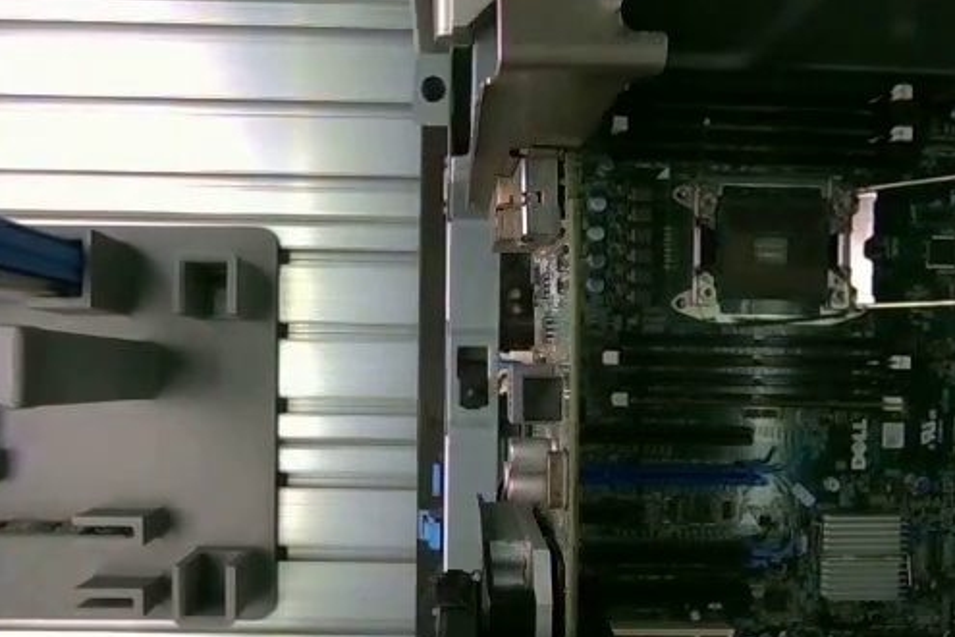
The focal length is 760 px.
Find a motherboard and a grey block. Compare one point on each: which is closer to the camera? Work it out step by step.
Motherboard: pixel (801, 377), depth ≈ 39.1 cm
Grey block: pixel (0, 367), depth ≈ 25.9 cm
Depths: 25.9 < 39.1
Closer: grey block
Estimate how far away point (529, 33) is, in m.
0.109
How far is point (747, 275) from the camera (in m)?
0.390
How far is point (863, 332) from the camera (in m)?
0.392
